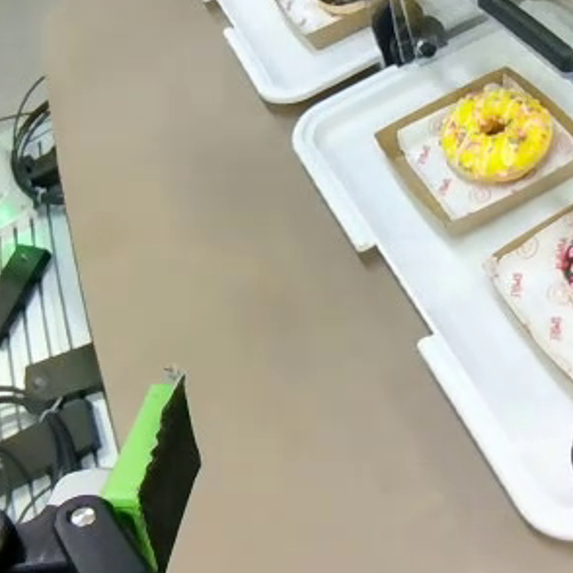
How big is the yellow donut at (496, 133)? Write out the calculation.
True span ≈ 9.4 cm
Opposite edges: (441, 134), (552, 134)
Span in pixels = 552 - 441 = 111 px
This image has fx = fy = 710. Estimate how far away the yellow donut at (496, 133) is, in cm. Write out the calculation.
Depth = focal length · true span / span in pixels = 710 · 9.4 / 111 = 60.1 cm
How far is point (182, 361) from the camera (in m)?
0.552
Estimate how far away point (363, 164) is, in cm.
62.5
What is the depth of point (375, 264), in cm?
56.5
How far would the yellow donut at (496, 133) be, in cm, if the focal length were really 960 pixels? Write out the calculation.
Depth = focal length · true span / span in pixels = 960 · 9.4 / 111 = 81.3 cm
